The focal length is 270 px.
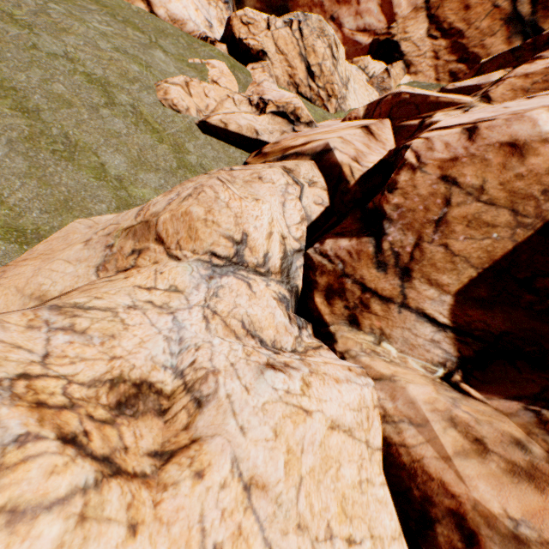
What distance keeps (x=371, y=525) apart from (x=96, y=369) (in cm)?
416

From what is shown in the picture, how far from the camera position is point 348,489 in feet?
12.4

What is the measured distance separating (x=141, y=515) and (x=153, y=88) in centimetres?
1468

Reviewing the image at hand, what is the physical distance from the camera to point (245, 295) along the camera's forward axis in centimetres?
601

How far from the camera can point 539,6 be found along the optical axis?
21.5m

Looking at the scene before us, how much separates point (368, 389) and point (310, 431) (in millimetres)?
1634

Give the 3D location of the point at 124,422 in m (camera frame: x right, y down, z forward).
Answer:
(-1.74, 1.72, 3.20)

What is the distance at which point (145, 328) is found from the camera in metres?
4.31

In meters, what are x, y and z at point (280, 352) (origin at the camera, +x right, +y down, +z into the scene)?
(0.13, 1.53, 5.35)

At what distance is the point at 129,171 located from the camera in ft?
31.4

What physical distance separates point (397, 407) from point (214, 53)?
66.4 feet

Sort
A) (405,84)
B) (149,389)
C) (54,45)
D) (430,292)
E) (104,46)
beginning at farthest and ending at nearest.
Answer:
(405,84), (104,46), (54,45), (430,292), (149,389)

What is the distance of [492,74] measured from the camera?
458 inches

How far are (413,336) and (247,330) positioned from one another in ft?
11.4

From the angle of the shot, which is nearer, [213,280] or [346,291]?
[213,280]

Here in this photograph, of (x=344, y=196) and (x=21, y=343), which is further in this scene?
(x=344, y=196)

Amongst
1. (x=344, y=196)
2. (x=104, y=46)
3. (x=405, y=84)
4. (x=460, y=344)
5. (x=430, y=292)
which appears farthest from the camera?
(x=405, y=84)

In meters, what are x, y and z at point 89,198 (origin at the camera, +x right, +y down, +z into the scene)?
(-5.75, -2.36, 8.53)

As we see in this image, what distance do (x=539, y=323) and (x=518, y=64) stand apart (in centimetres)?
1307

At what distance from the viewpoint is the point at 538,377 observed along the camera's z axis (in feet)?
15.9

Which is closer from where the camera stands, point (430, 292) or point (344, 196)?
point (430, 292)

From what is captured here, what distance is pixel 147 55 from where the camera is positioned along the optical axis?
1368 cm

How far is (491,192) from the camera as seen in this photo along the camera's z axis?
5723 mm
